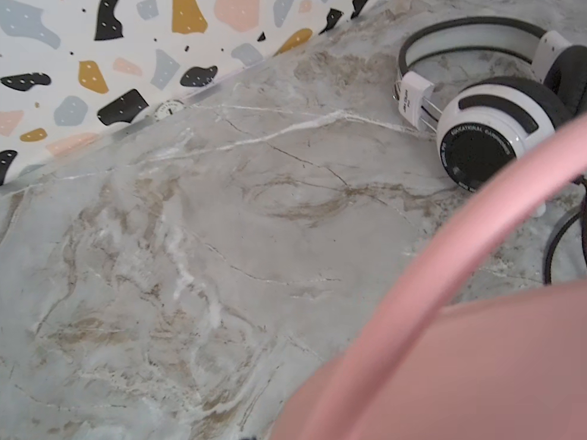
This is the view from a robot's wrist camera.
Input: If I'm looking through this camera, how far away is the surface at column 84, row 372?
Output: About 328 millimetres
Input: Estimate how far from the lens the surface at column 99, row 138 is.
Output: About 486 millimetres
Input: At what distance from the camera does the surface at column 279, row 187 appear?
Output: About 413 millimetres
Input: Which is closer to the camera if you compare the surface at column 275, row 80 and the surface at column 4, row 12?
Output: The surface at column 4, row 12
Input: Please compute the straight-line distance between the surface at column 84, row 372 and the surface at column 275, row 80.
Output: About 356 millimetres
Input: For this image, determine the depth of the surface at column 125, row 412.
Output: About 310 millimetres
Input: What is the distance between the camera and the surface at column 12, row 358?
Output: About 337 millimetres
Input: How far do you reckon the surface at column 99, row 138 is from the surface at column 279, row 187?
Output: About 243 millimetres
